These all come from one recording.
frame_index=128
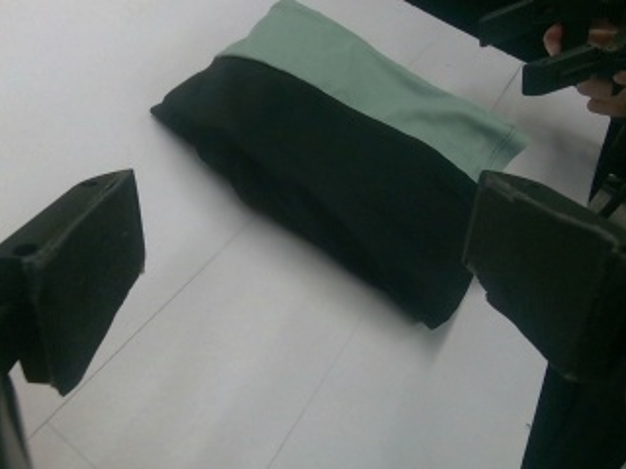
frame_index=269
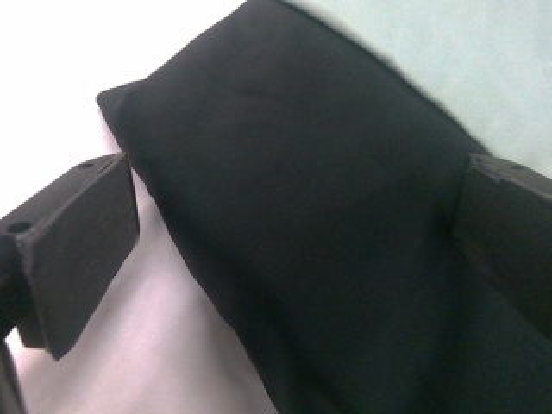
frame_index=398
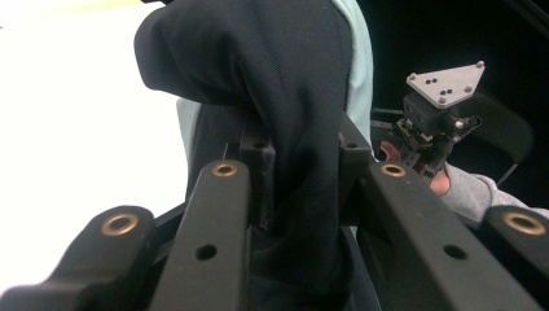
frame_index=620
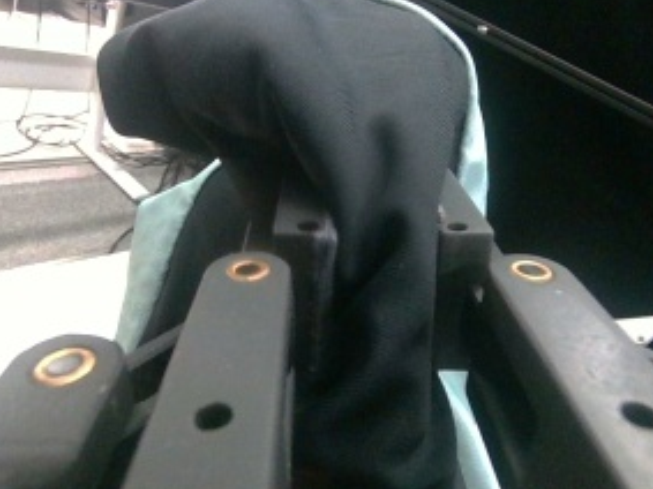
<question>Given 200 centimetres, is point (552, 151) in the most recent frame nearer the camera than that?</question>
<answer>yes</answer>
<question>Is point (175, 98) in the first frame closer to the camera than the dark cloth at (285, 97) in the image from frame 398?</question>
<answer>no</answer>
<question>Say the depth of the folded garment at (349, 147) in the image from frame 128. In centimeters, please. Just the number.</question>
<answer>26.2</answer>
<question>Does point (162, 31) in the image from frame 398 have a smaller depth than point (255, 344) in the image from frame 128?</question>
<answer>yes</answer>
